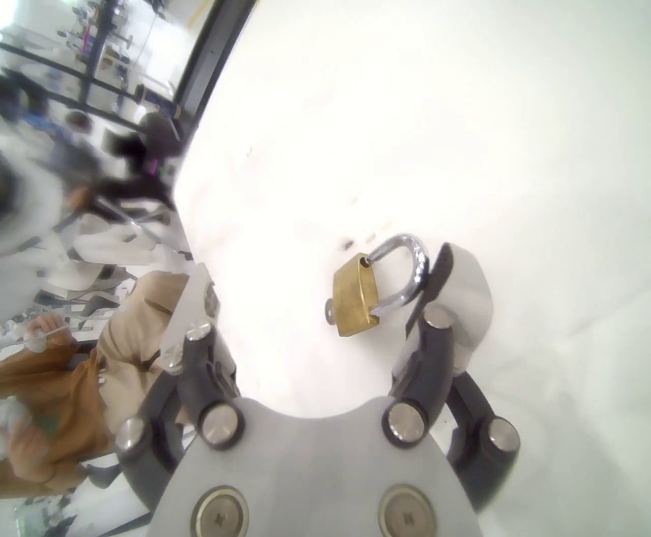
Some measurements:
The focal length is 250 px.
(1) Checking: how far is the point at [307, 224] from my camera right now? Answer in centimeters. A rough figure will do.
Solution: About 22 centimeters from the camera.
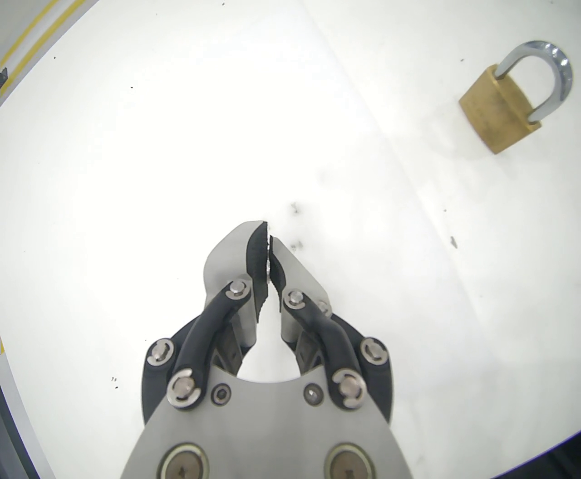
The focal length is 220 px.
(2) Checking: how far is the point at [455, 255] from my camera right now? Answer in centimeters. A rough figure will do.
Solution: About 14 centimeters from the camera.
